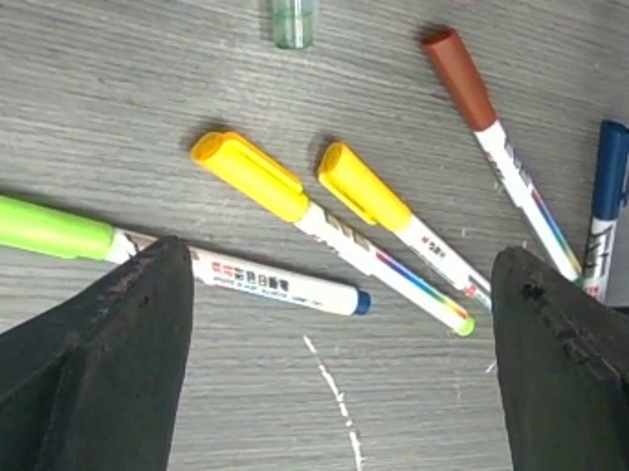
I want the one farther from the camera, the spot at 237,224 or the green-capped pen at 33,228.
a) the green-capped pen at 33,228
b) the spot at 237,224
b
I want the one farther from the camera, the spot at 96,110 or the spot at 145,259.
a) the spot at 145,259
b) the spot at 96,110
b
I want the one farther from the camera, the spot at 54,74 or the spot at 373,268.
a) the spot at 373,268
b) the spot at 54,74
a
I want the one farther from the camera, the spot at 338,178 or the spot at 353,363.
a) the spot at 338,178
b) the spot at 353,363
b
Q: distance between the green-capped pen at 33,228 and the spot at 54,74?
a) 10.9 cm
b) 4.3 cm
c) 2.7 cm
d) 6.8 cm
b
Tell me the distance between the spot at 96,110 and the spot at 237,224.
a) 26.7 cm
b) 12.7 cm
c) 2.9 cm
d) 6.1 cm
d
